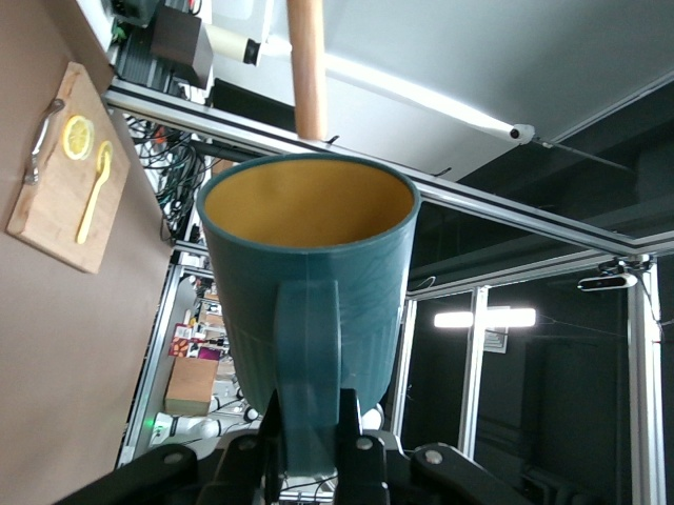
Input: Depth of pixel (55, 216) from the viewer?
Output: 0.556m
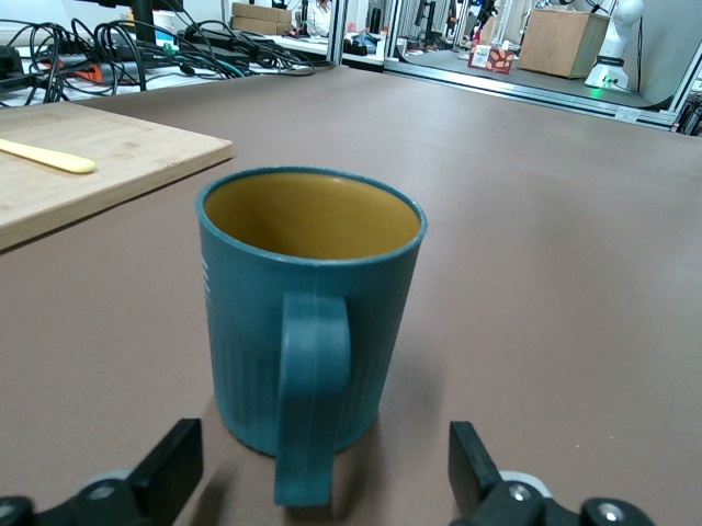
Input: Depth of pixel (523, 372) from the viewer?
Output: 0.231m
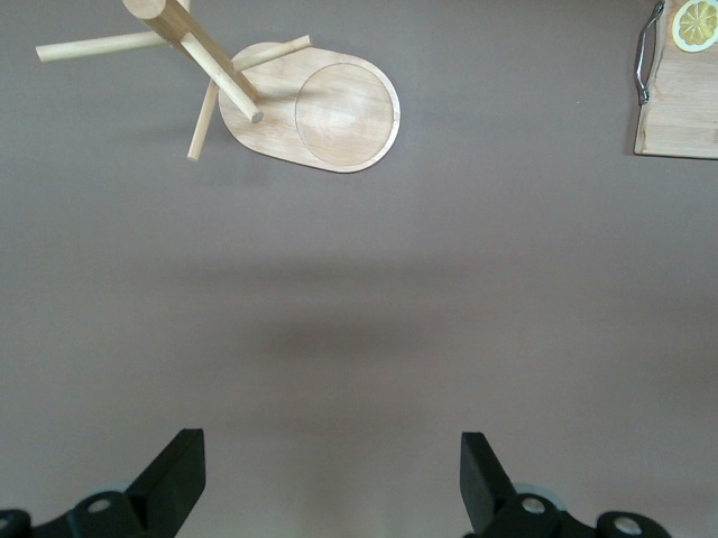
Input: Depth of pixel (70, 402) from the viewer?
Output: 0.592m
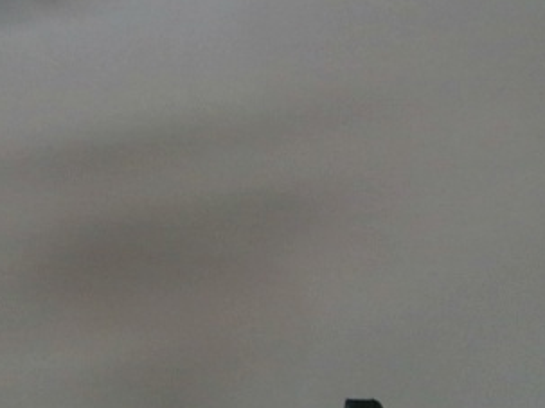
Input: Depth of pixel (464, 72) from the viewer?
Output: 0.623m
